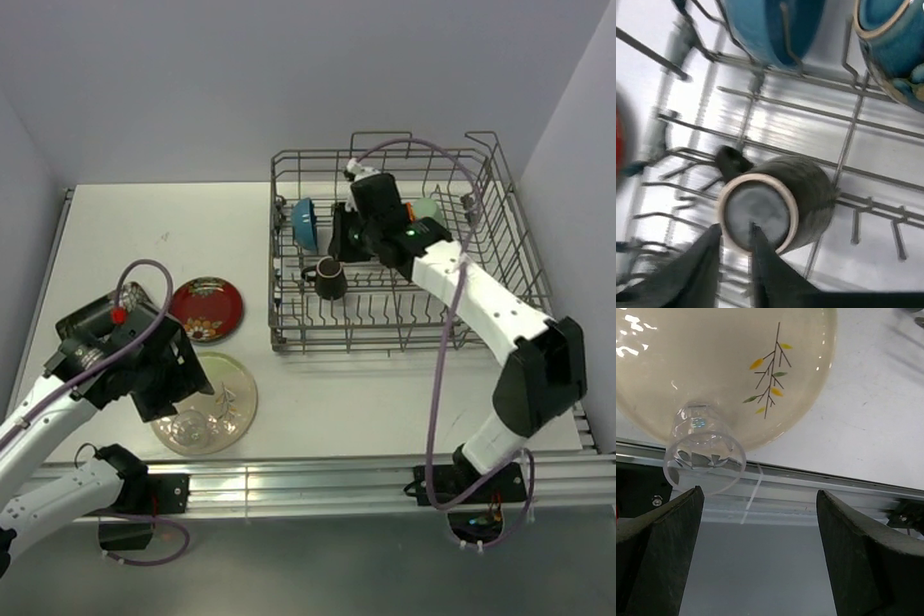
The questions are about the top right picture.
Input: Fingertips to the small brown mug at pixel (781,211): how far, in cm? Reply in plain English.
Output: The distance from the fingertips to the small brown mug at pixel (781,211) is 4.6 centimetres.
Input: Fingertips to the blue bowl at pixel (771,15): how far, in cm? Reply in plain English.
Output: The distance from the fingertips to the blue bowl at pixel (771,15) is 14.3 centimetres.
